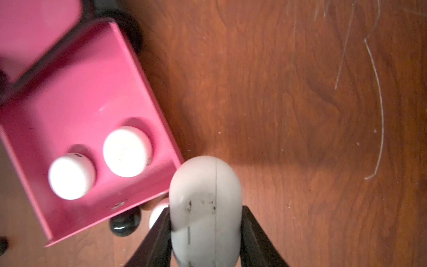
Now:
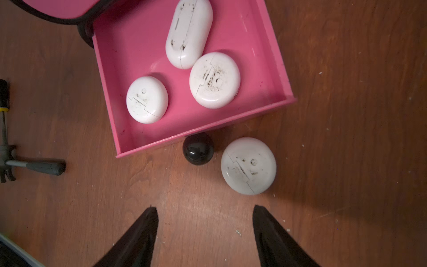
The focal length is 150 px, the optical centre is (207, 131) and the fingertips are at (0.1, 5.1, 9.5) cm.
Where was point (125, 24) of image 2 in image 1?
[38, 99]
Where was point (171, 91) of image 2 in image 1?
[96, 161]
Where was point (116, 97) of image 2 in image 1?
[39, 178]
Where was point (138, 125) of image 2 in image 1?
[69, 200]
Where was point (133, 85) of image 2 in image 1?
[55, 166]
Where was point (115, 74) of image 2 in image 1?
[35, 153]
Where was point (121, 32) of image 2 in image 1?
[35, 108]
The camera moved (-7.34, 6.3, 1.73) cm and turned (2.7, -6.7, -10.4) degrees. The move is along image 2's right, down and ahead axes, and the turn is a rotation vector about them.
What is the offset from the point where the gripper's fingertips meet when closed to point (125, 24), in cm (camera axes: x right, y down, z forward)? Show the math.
Same point in image 1: (38, 99)
Lens distortion: small, but non-square pixels can throw off triangulation
Depth by eye ≈ 19.3 cm
Right of the camera ≈ -10.6 cm
Down from the camera ≈ -12.9 cm
From the fingertips = (right, down, depth) - fingertips = (-10.6, -12.9, 19.3) - (0.1, 5.1, 9.5) = (-10.7, -18.0, 9.8) cm
If I closed now, would that point be between the fingertips? no
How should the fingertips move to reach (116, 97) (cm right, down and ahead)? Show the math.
Same point in image 1: (39, 178)
Lens distortion: small, but non-square pixels can throw off triangulation
Depth by eye ≈ 17.5 cm
Right of the camera ≈ -10.7 cm
Down from the camera ≈ -3.7 cm
From the fingertips = (right, down, depth) - fingertips = (-10.7, -3.7, 17.5) - (0.1, 5.1, 9.5) = (-10.8, -8.8, 8.0) cm
If I closed now, would that point be between the fingertips? no
